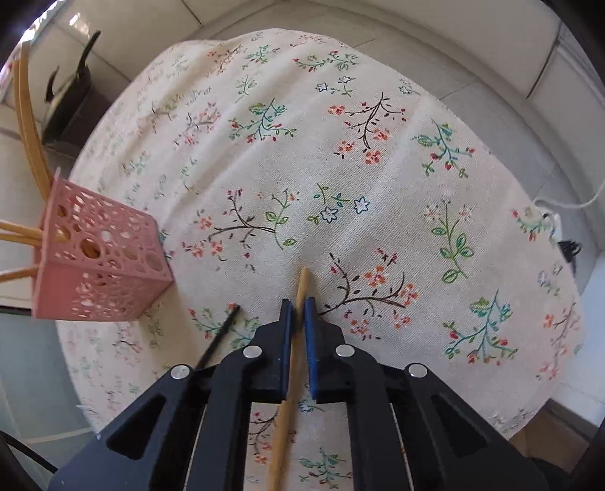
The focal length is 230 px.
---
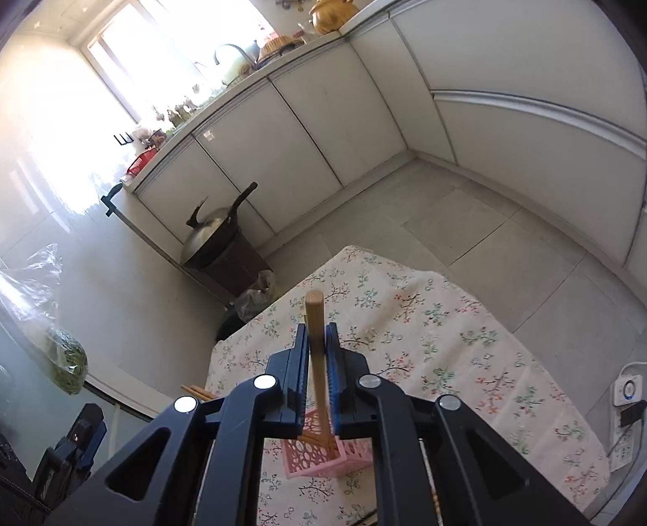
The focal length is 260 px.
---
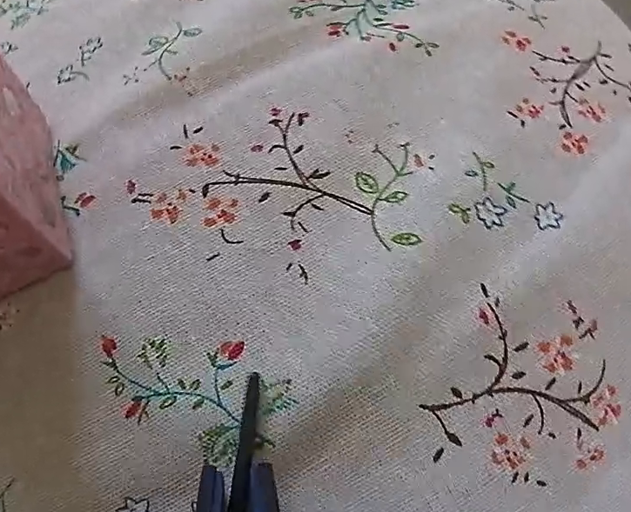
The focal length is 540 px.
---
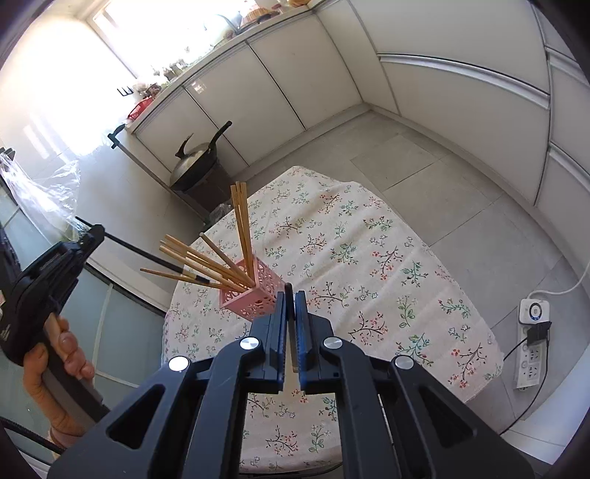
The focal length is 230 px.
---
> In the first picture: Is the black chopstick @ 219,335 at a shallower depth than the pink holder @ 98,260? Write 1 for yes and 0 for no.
0
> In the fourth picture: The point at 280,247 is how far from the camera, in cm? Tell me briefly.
48.5 centimetres, roughly.
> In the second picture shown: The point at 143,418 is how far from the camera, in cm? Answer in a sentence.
It's roughly 38.0 centimetres from the lens.
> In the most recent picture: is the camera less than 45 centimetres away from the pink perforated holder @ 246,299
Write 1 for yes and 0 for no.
1
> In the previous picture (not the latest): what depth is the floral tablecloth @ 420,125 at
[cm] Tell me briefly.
Maybe 16.0 centimetres.
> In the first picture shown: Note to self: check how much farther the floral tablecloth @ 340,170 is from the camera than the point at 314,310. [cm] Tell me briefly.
Around 2.1 centimetres, I think.
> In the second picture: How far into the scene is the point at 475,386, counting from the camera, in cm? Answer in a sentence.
The point at 475,386 sits about 25.8 centimetres away.
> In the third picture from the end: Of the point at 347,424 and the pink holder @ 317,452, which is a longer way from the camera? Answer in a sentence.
The pink holder @ 317,452 is the more distant one.
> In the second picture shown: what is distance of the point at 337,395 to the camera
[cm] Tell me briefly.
About 7.1 centimetres.
